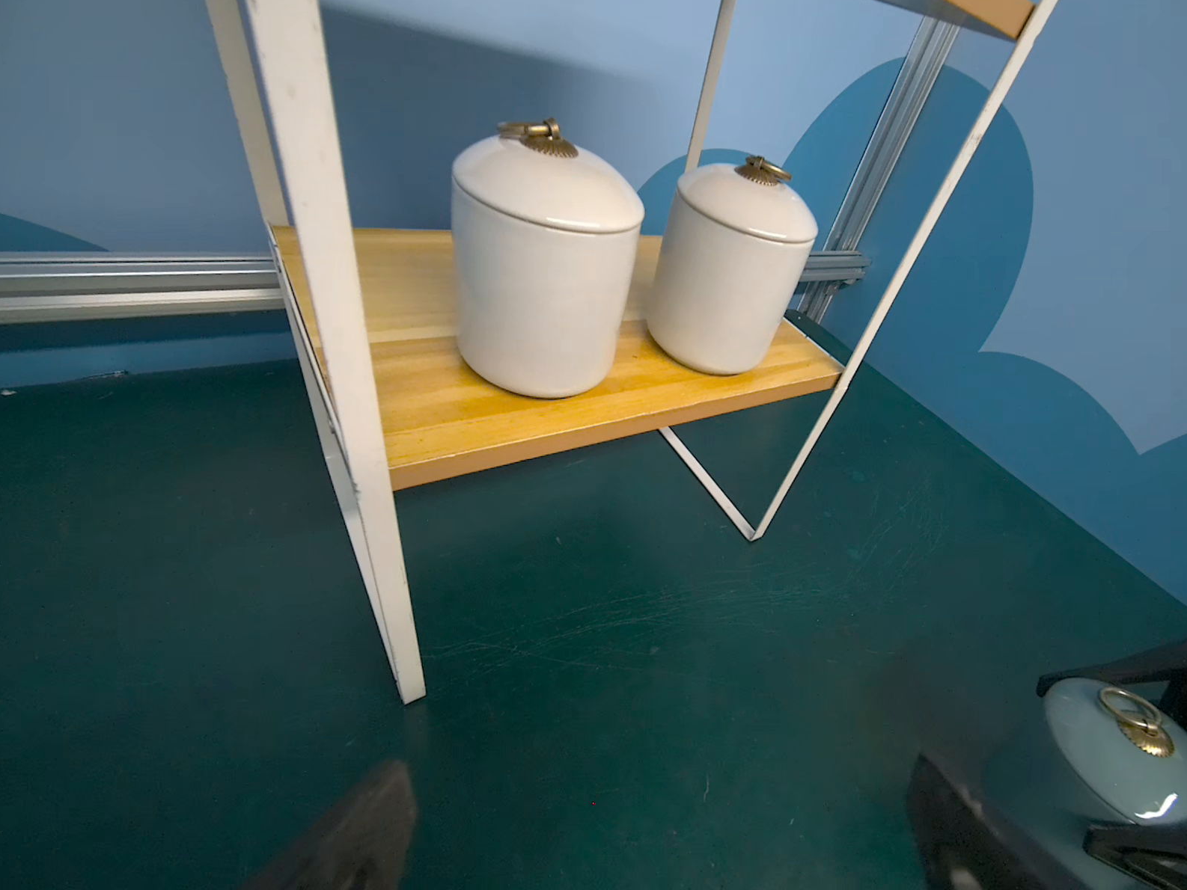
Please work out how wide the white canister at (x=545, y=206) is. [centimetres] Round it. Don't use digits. Seven centimetres.
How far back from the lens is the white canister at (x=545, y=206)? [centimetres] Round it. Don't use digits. Seventeen centimetres.
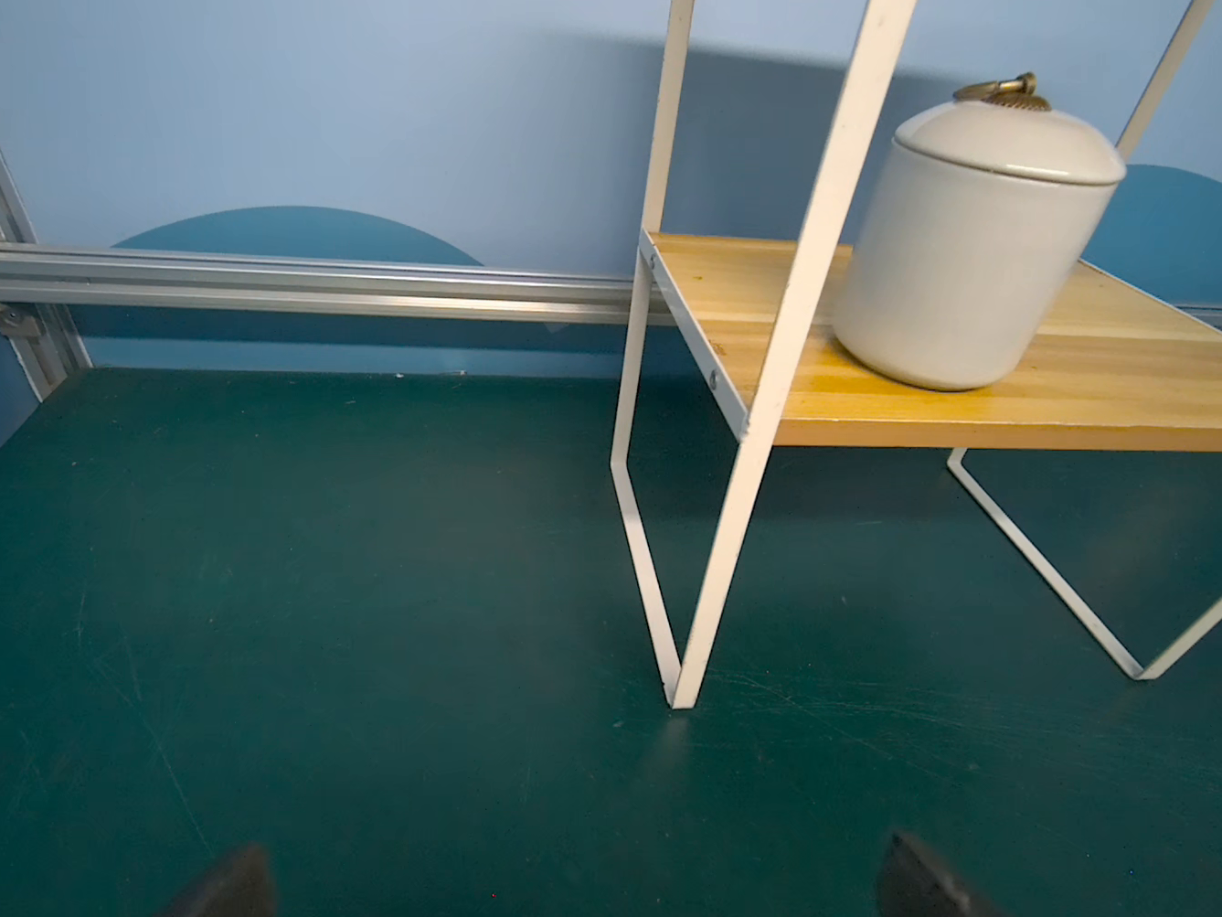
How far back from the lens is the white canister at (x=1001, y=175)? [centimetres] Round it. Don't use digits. Nineteen centimetres.
